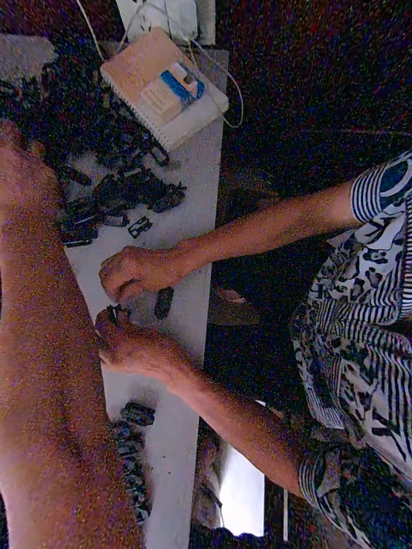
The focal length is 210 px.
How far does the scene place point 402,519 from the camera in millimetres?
168

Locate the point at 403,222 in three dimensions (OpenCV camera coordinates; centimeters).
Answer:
(18.8, -4.9, 20.0)

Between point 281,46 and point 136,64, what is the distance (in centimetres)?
26.5

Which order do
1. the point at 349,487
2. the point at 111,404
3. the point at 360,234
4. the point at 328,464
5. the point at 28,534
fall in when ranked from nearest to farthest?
the point at 28,534, the point at 349,487, the point at 328,464, the point at 360,234, the point at 111,404

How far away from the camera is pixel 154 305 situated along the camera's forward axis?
0.334 metres

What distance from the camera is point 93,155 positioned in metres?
0.369

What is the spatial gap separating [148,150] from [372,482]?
516 mm

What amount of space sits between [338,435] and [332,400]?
0.105 ft

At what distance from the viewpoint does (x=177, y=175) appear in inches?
15.02

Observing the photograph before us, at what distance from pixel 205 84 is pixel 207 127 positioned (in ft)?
0.234

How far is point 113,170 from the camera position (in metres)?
0.374

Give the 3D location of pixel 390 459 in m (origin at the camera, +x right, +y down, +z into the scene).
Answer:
(0.161, 0.161, 0.184)

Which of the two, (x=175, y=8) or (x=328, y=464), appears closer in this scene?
(x=328, y=464)

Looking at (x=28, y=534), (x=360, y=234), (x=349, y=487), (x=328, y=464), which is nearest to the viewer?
(x=28, y=534)

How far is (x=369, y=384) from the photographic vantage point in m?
0.207

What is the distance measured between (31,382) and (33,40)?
1.682ft

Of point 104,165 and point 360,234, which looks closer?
point 360,234

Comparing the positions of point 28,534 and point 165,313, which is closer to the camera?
point 28,534

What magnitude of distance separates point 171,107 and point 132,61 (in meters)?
0.148

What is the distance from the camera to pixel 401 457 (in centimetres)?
17.6

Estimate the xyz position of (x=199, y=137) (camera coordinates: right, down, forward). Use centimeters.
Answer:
(-1.1, -24.6, 37.8)

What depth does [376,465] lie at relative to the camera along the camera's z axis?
19.4 cm

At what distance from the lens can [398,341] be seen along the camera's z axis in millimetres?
196
